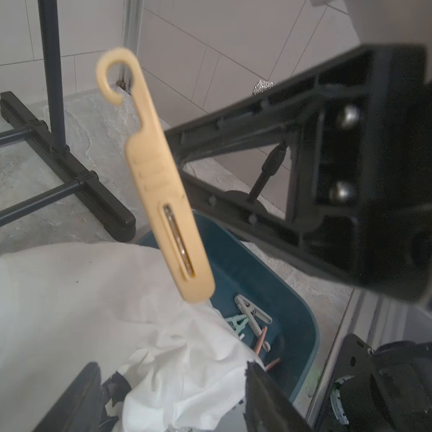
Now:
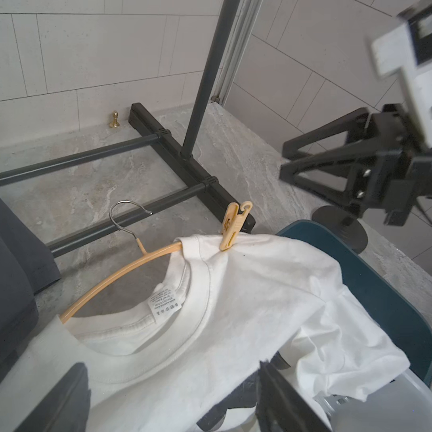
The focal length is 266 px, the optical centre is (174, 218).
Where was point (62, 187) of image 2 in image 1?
out of view
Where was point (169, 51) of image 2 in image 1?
[39, 29]
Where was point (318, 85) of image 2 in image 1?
[215, 61]
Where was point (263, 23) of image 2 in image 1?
out of view
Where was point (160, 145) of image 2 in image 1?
[33, 140]
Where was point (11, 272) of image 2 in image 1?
out of view
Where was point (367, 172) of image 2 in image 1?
hidden
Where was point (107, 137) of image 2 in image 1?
out of view
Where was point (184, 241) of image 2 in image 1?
out of view
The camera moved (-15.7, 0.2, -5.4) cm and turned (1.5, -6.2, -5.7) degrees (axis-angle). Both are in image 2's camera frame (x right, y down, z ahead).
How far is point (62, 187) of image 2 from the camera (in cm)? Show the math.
Match in image 1: out of view, so can't triangulate
Estimated depth ≈ 46.1 cm
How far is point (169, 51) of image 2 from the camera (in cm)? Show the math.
Match in image 1: (39, 29)
Lens distortion: small, but non-square pixels can throw off triangulation
Estimated depth ≈ 60.7 cm
